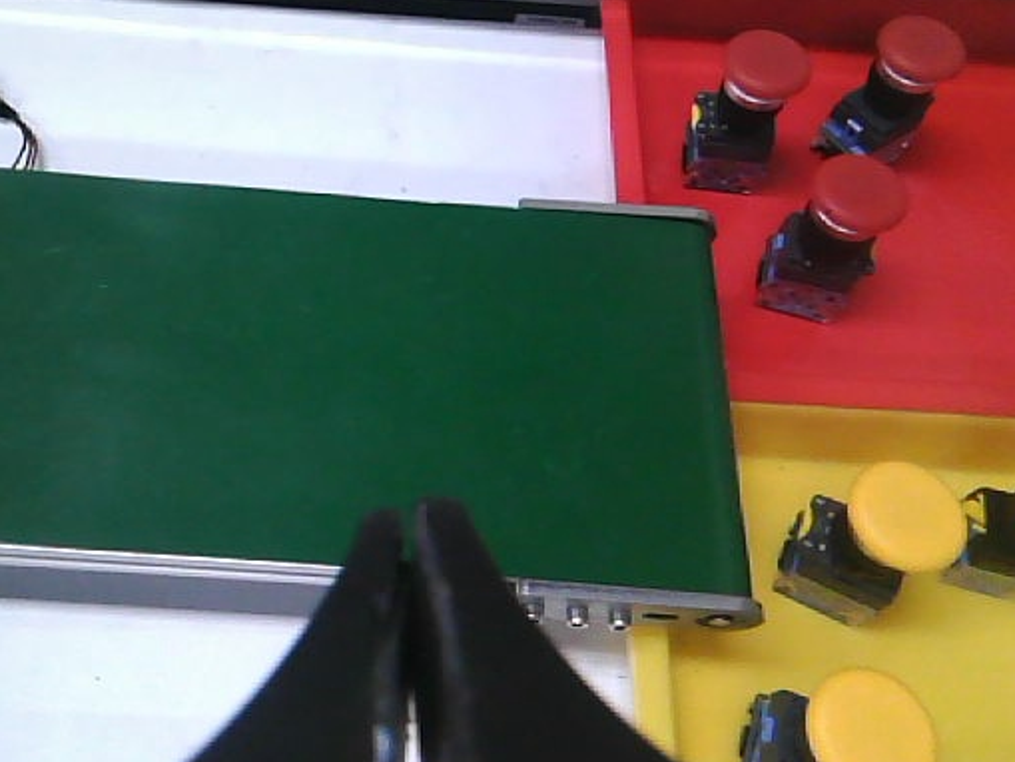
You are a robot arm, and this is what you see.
If you guide a person facing the camera toward the yellow tray at pixel (x=972, y=651) by clock directions, with 12 straight ahead, is it closer to 9 o'clock or 3 o'clock?
9 o'clock.

Measuring x from the photo's centre, increasing to the left, is the red tray at pixel (x=940, y=332)'s horizontal error positive or negative?
Negative.

Trimming the image upward from its lower edge, which of the yellow button at pixel (x=870, y=731) or the red button at pixel (x=860, y=196) is the last to be trimmed off?
The red button.

Which of the red button at pixel (x=860, y=196) or the yellow button at pixel (x=870, y=731) has the larger y coordinate if y increases downward in the image?
The yellow button.

